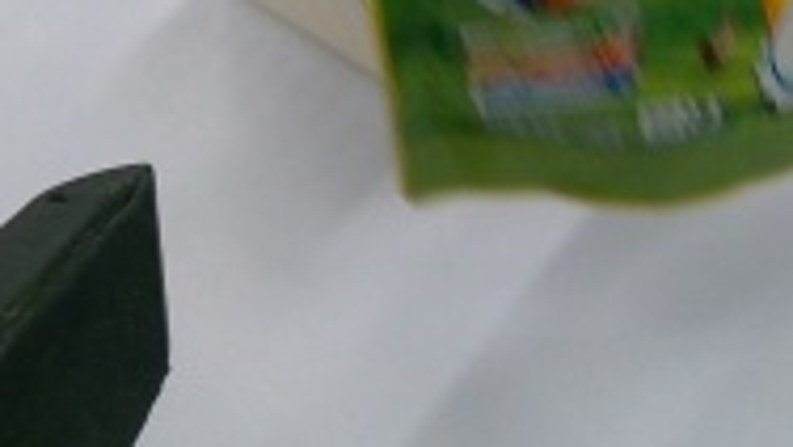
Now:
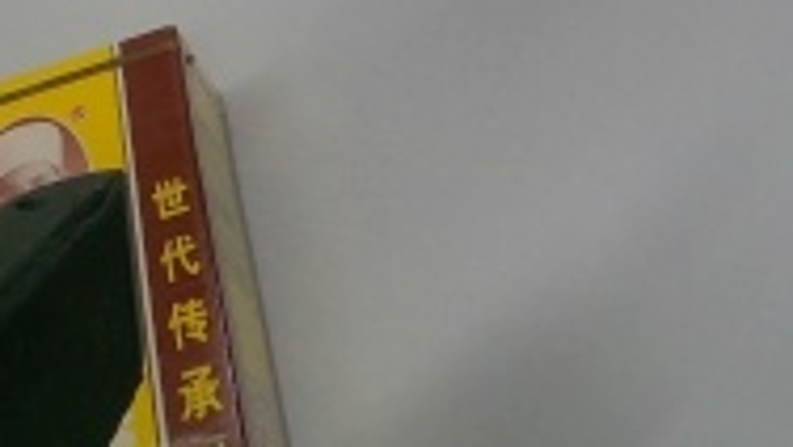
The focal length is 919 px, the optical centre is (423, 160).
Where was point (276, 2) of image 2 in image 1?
out of view
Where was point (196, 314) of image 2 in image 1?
out of view
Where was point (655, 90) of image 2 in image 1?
out of view
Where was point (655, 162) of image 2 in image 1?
out of view
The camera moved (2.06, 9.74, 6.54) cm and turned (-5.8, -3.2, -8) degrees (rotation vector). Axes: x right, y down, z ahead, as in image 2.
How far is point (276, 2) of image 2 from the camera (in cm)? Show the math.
Same point in image 1: out of view, so can't triangulate
Estimated depth ≈ 19.1 cm
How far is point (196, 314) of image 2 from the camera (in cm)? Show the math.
Same point in image 1: out of view, so can't triangulate
Estimated depth ≈ 13.4 cm
